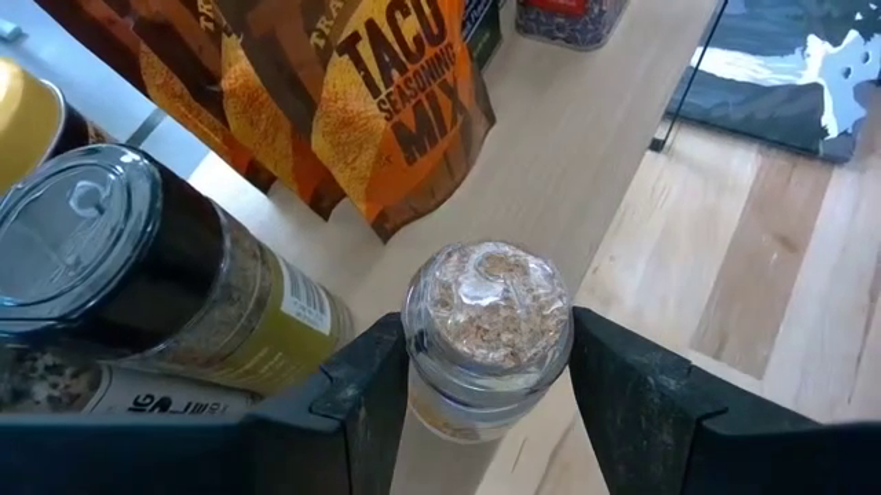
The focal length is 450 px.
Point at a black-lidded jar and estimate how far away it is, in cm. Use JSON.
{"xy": [145, 286], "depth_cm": 8.8}
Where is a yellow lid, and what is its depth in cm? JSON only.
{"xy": [32, 109], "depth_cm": 10.8}
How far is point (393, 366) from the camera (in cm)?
8.1
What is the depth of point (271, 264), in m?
0.126
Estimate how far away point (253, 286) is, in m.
0.114
